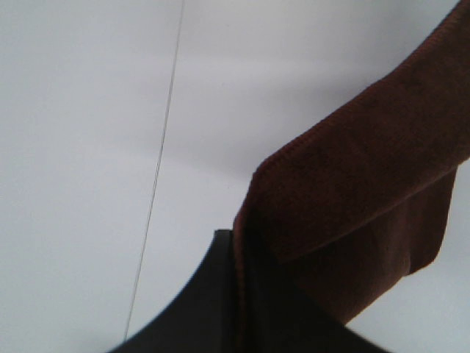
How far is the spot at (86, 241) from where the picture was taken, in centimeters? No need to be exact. 60 centimeters.
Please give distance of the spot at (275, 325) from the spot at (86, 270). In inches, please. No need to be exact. 24 inches.
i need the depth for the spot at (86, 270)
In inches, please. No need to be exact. 24 inches.
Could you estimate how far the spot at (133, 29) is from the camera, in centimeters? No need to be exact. 60 centimeters.
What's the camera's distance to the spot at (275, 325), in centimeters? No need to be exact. 7 centimeters.
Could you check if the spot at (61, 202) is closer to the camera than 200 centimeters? Yep.
